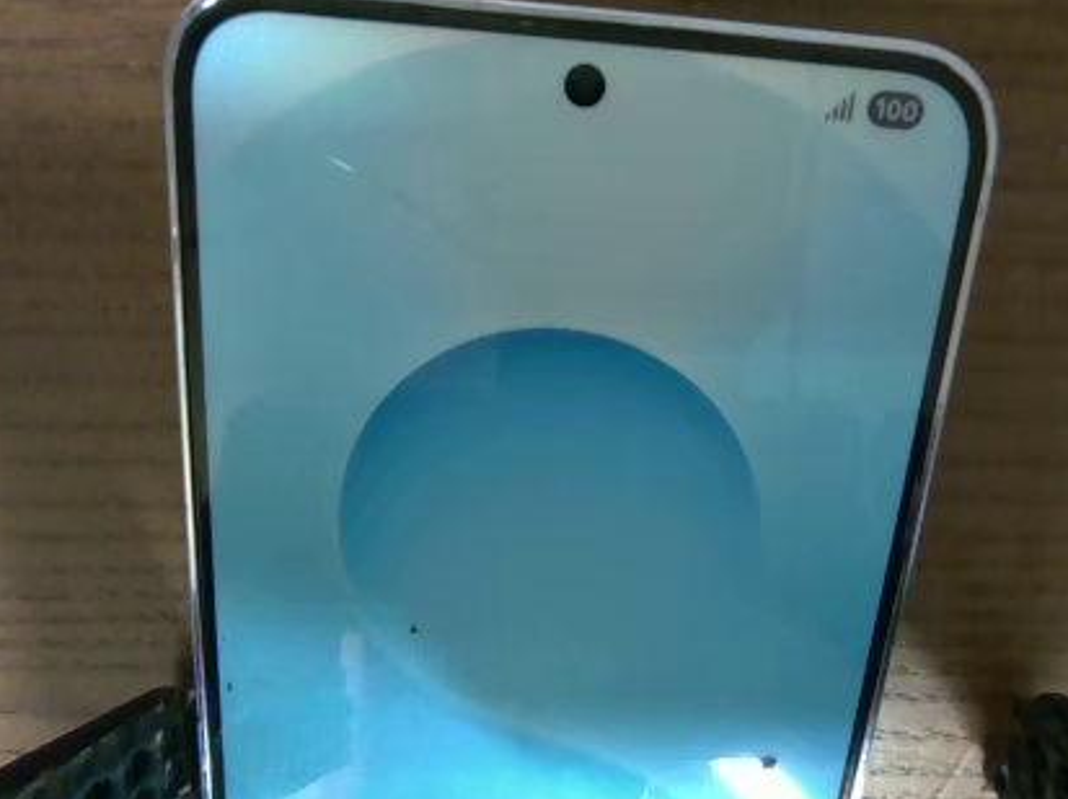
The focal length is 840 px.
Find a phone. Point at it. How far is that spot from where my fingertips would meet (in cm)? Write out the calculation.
Where the fingertips would meet: pixel (593, 743), depth ≈ 9.5 cm
Phone: pixel (575, 234), depth ≈ 7.3 cm
Forward = object depth − fingertip depth = 7.3 − 9.5 = -2.2 cm
Right of the fingertips ≈ -0.1 cm
Down from the fingertips ≈ -5.2 cm
Straight-line distance = √(forward² + right² + down²) = √((-2.2)² + (-0.1)² + (-5.2)²) = 5.6 cm
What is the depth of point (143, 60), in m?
0.075
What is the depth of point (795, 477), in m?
0.081
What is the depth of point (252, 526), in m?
0.081
